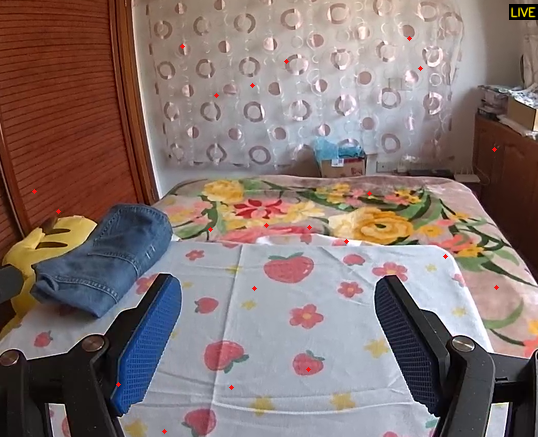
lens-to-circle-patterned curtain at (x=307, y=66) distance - 6 ft
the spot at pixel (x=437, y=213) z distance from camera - 4 ft
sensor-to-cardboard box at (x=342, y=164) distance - 6 ft
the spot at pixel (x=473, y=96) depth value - 6 ft
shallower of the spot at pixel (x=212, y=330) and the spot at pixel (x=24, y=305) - the spot at pixel (x=212, y=330)
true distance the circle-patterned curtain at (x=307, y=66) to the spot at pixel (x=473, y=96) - 4 ft
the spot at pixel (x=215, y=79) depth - 7 ft
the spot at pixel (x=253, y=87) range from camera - 7 ft
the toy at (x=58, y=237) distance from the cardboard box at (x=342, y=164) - 5 ft
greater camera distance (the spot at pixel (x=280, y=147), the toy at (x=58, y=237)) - the spot at pixel (x=280, y=147)
